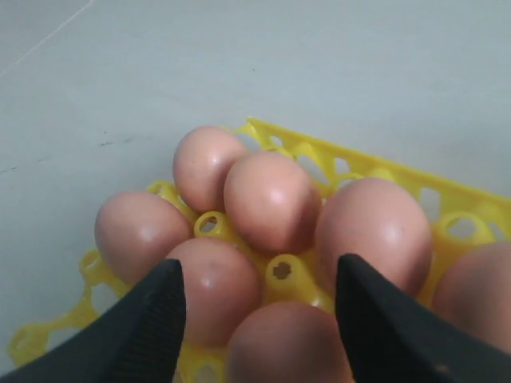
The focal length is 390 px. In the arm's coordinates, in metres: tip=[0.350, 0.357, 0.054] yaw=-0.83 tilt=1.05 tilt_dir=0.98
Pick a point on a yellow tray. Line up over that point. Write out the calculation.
Yellow tray: at (359, 163)
Where the gripper would land: (271, 298)
Error right in the picture ≈ 0.034 m
Error up in the picture ≈ 0.077 m
Picture right, in the arm's axes = (cos(yaw), sin(yaw)) = (cos(-0.83), sin(-0.83)) = (0.675, -0.738)
Picture up, in the arm's axes = (-sin(yaw), cos(yaw)) = (0.738, 0.675)
Move = error right × picture right + error up × picture up = 0.034 × (0.675, -0.738) + 0.077 × (0.738, 0.675) = (0.080, 0.027) m
New position = tip + move = (0.350, 0.357) + (0.080, 0.027) = (0.430, 0.384) m
Length of the move = √(0.080² + 0.027²) = 0.084 m
Lined up to begin with (within 0.02 m)? 0.084 ≥ 0.02, so no
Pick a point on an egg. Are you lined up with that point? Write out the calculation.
Egg: at (283, 344)
Where the gripper would land: (271, 298)
Error right in the picture ≈ 0.006 m
Error up in the picture ≈ -0.016 m
Picture right, in the arm's axes = (cos(yaw), sin(yaw)) = (cos(-0.83), sin(-0.83)) = (0.675, -0.738)
Picture up, in the arm's axes = (-sin(yaw), cos(yaw)) = (0.738, 0.675)
Move = error right × picture right + error up × picture up = 0.006 × (0.675, -0.738) + (-0.016) × (0.738, 0.675) = (-0.008, -0.015) m
New position = tip + move = (0.350, 0.357) + (-0.008, -0.015) = (0.342, 0.342) m
Length of the move = √((-0.008)² + (-0.015)²) = 0.017 m
Lined up (within 0.02 m)? 0.017 < 0.02, so yes
